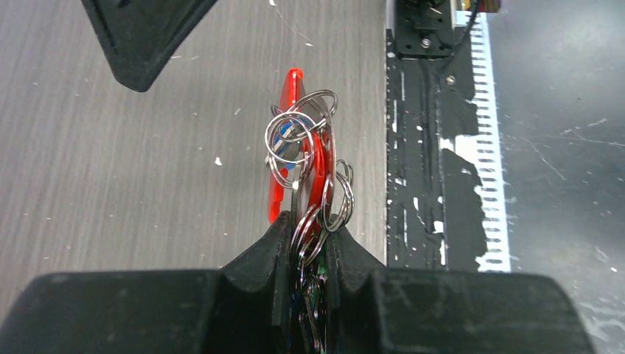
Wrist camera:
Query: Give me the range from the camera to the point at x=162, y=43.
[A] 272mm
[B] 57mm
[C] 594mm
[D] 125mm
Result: D
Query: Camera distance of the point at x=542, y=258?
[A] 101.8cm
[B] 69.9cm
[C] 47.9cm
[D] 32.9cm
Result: D
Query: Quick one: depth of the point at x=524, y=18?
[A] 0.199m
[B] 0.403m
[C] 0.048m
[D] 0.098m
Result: B
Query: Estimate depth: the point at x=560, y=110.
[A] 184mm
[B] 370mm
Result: B
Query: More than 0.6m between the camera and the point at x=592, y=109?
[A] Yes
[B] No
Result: B
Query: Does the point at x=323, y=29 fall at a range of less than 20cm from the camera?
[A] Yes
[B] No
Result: B
